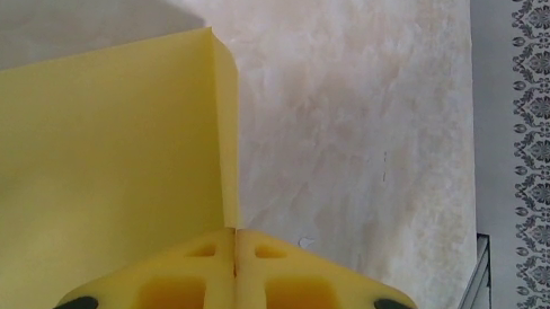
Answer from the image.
Q: Tell me the along-axis distance from the gripper's tips to the paper near (70, 177). (Unit: millimetres) Leave out the unit.
A: 30
Q: am i left of the paper near (70, 177)
Write 1 for yes and 0 for no.
A: 0
